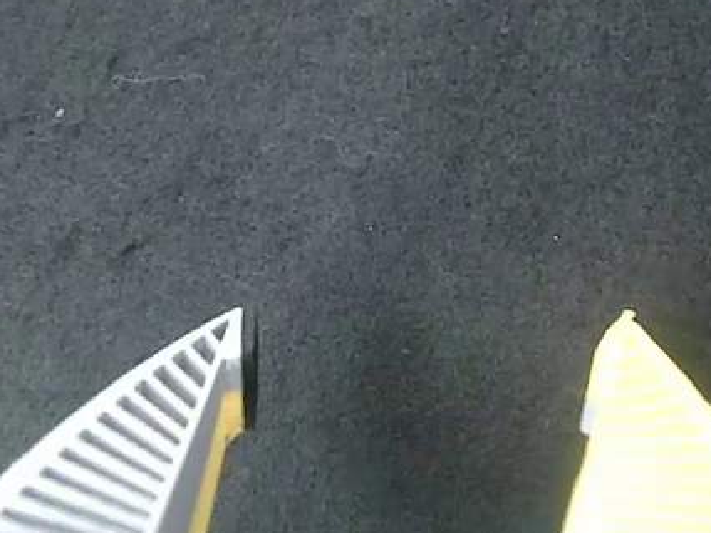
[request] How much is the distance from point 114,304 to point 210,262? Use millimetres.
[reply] 21 millimetres
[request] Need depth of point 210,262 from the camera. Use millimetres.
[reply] 154 millimetres
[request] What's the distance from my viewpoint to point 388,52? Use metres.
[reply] 0.16 metres
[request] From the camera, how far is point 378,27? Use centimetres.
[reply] 16 centimetres
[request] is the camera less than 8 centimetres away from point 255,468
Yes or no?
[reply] no
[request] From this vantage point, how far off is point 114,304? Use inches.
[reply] 6 inches
